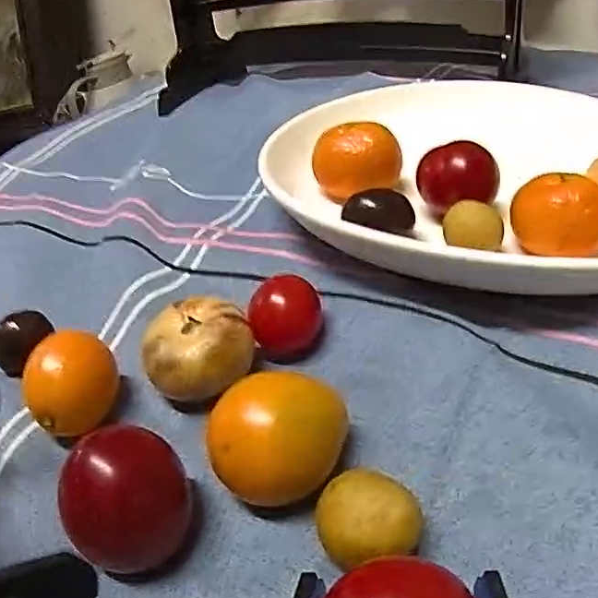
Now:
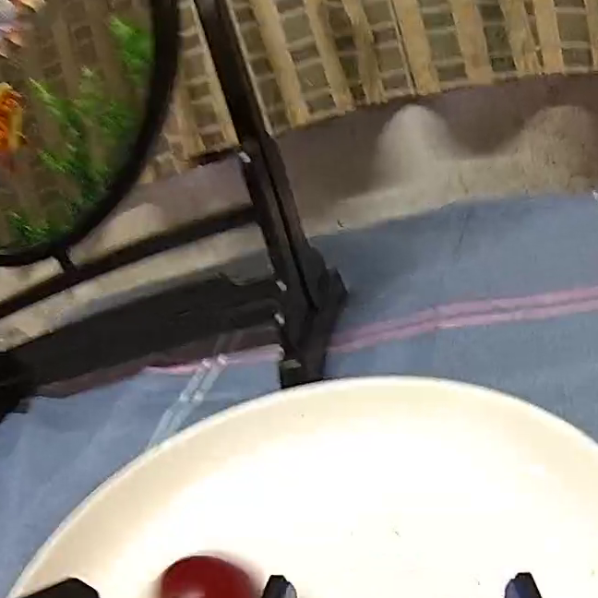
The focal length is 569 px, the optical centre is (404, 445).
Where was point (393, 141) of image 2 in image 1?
[568, 9]
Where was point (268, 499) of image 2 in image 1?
[488, 131]
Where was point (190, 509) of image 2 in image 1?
[432, 122]
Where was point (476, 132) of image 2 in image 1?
out of view
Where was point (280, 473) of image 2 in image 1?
[499, 121]
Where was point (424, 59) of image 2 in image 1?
out of view
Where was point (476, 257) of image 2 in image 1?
out of view
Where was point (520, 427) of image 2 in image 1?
out of view
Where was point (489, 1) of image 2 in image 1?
out of view
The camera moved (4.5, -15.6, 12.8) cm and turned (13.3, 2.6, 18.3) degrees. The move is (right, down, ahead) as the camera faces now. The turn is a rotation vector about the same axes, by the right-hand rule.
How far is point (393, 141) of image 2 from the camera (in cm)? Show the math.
Same point in image 1: (568, 9)
Lens distortion: too large to triangulate
Depth by eye ≈ 87.0 cm
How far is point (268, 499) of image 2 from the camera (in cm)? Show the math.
Same point in image 1: (488, 131)
Lens distortion: too large to triangulate
Depth by eye ≈ 24.7 cm
